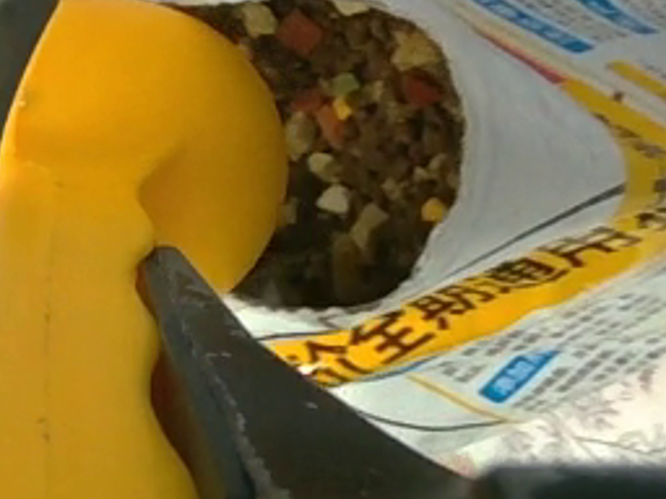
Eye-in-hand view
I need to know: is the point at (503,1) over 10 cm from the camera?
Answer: Yes
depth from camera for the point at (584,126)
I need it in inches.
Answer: Around 7.6 in
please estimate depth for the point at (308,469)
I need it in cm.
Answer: Around 8.1 cm
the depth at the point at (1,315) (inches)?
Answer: Around 4.3 in
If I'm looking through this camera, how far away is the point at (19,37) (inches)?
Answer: Around 12.0 in
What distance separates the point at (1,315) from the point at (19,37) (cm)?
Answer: Around 21.3 cm
